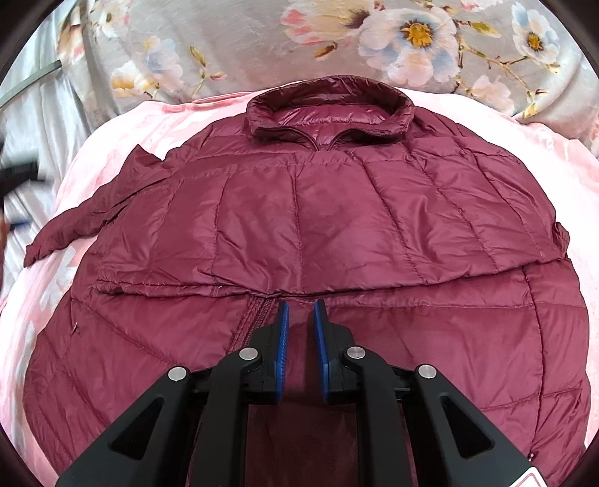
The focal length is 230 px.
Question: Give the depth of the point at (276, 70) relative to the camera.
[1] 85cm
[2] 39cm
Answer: 2

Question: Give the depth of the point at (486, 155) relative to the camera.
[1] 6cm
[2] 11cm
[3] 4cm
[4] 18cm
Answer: 4

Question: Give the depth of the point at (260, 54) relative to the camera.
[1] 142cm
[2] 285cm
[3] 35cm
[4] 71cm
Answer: 3

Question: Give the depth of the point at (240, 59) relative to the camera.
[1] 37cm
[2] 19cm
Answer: 1

